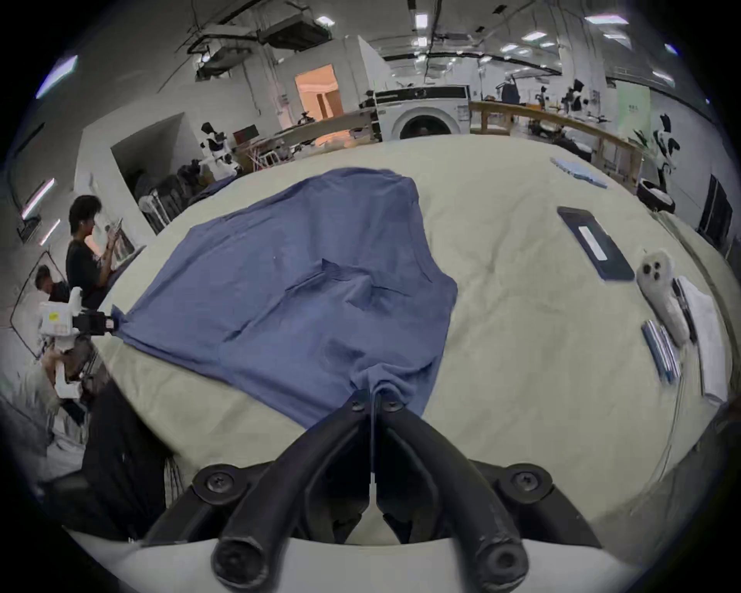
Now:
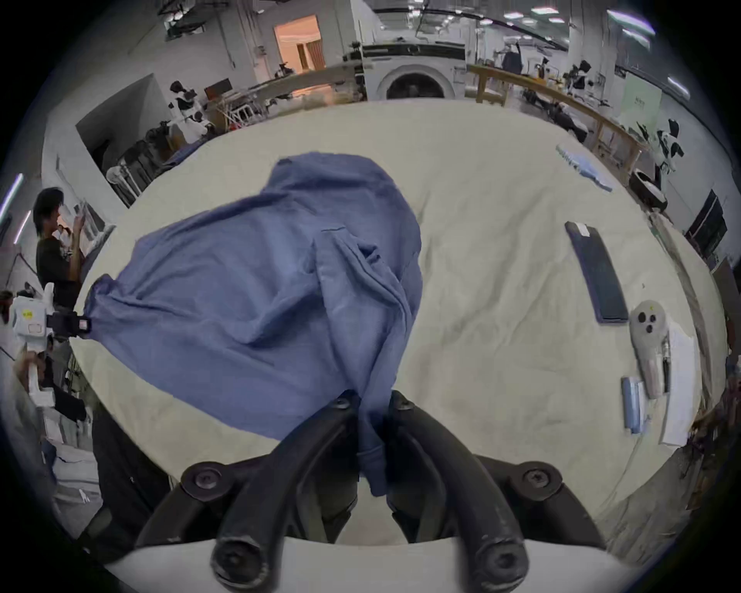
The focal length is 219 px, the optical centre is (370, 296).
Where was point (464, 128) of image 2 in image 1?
[466, 153]
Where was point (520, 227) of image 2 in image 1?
[513, 214]
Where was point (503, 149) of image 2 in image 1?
[499, 165]
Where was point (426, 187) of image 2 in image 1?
[432, 194]
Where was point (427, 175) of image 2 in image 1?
[433, 186]
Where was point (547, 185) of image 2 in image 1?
[539, 185]
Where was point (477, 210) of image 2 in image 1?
[475, 205]
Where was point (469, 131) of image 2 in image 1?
[470, 155]
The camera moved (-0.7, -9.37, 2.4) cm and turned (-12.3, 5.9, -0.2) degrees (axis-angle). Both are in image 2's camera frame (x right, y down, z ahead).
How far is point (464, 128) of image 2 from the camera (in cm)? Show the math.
In image 1: (466, 153)
Lens distortion: too large to triangulate
Depth by eye ~ 41.9 cm
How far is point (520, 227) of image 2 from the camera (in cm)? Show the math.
In image 1: (513, 214)
Lens distortion: too large to triangulate
Depth by eye ~ 24.3 cm
